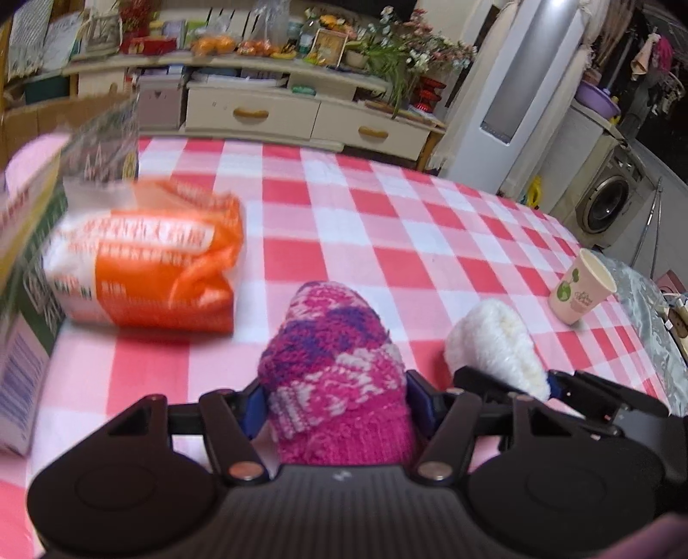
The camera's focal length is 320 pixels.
Question: Looking at this photo, what's the depth of the pink-purple knit sock at column 333, row 370?
Answer: ~0.117 meters

Question: Roughly how far is the worktop at column 387, row 241 from the surface at column 567, row 432 in the actual scene?
Answer: ~0.254 meters

Question: So how far away from us is the worktop at column 387, row 241 in this picture?
Answer: ~0.302 meters

Question: Work out whether the surface at column 388, row 274 or the surface at column 97, row 363 is the more distant one.
Answer: The surface at column 388, row 274

Question: For this image, is the camera closer to the surface at column 78, row 257 or not, when compared with the surface at column 567, row 432?
Answer: Nope

Question: Which is closer to the camera if you compare the surface at column 576, row 124 and the surface at column 486, row 385?
Answer: The surface at column 486, row 385

